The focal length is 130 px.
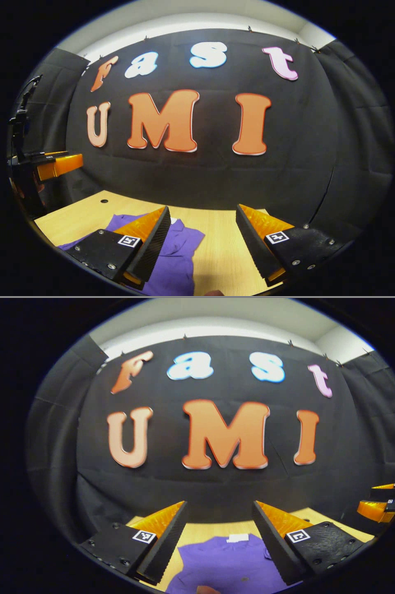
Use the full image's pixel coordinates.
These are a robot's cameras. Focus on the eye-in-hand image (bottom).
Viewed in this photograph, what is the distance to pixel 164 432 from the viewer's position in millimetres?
599

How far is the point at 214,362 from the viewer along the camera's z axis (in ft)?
1.832

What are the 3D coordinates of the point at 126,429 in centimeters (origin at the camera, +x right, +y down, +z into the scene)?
(-38.3, -9.9, 63.4)

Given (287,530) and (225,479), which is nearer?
(287,530)

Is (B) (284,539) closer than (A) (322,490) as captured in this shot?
Yes

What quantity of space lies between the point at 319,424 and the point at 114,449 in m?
1.170

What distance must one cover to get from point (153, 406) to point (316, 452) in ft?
2.979

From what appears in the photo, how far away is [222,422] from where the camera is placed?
0.552 metres

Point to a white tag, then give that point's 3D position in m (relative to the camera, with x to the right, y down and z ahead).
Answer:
[237,538], at (0.163, 0.480, 0.440)

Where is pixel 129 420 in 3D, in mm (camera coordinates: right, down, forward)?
(-367, -152, 630)

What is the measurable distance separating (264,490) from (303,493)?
290mm

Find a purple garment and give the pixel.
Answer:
(224, 564)

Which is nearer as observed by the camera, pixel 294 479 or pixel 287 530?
pixel 287 530

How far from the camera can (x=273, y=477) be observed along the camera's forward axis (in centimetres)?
54.3

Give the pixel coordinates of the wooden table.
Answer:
[203, 533]

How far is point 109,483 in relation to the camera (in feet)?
2.209

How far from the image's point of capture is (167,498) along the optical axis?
62.9cm

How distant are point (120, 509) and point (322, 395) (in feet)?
5.079

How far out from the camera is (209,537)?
49.0 centimetres

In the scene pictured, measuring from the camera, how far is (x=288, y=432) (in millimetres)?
517
